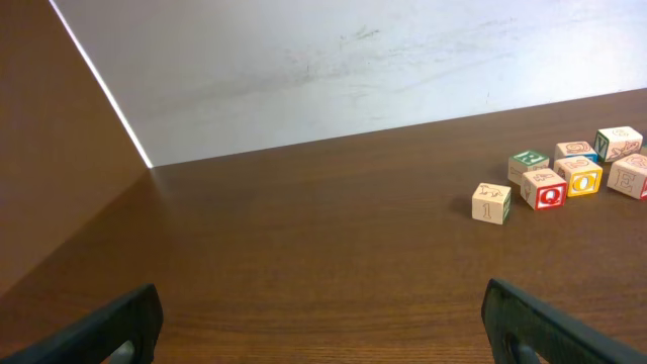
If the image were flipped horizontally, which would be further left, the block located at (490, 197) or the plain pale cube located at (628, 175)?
the plain pale cube
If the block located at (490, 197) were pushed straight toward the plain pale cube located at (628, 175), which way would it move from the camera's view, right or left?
right
